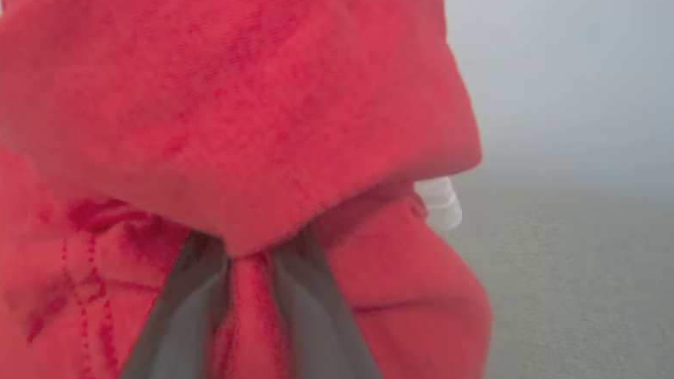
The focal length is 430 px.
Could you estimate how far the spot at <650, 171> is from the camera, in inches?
approximately 22.0 inches
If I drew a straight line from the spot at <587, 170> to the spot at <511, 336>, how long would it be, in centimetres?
approximately 34.5 centimetres
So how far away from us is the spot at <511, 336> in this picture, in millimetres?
approximately 300 millimetres
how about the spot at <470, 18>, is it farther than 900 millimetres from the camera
no
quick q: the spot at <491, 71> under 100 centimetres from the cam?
yes
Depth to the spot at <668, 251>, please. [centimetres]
approximately 38.3 centimetres
